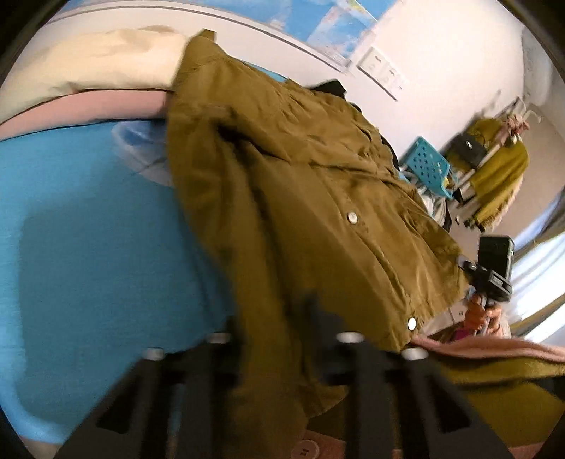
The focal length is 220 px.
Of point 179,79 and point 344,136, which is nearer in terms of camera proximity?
point 179,79

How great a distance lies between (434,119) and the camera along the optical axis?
664 millimetres

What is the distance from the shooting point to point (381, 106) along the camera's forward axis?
0.554m

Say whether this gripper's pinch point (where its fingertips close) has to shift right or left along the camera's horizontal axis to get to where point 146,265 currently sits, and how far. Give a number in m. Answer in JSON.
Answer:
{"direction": "left", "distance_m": 0.082}

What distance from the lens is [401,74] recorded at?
44.0 cm

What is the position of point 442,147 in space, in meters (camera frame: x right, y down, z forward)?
(0.898, -0.525, 0.885)

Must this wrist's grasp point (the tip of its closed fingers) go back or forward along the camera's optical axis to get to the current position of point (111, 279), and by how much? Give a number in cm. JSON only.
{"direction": "back", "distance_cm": 3.7}

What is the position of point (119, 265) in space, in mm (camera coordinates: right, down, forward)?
(-97, 14, 100)

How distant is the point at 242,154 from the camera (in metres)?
0.157

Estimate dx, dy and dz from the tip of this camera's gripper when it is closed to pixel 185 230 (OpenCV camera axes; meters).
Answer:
(-0.067, -0.042, 0.007)

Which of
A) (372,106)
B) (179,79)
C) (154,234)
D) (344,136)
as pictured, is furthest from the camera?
(372,106)

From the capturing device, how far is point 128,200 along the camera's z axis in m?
0.124

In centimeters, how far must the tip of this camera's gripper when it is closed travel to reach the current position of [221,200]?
7.2

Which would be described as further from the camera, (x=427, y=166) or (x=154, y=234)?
(x=427, y=166)

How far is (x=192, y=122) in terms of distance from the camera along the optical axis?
0.445 ft

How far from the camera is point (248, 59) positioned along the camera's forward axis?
0.330 meters

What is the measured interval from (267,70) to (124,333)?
515 millimetres

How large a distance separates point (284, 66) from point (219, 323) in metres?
0.513

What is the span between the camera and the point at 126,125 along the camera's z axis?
14.6 cm

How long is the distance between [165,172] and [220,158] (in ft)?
0.180

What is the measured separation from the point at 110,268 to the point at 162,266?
3.5cm

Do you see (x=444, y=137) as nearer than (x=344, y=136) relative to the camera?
No

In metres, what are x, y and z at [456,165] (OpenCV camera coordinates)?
(0.972, -0.423, 0.866)

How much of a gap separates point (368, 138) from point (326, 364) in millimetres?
389

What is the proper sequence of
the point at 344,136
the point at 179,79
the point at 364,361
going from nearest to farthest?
the point at 364,361 < the point at 179,79 < the point at 344,136

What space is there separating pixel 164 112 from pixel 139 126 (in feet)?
0.095

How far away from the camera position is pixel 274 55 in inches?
13.34
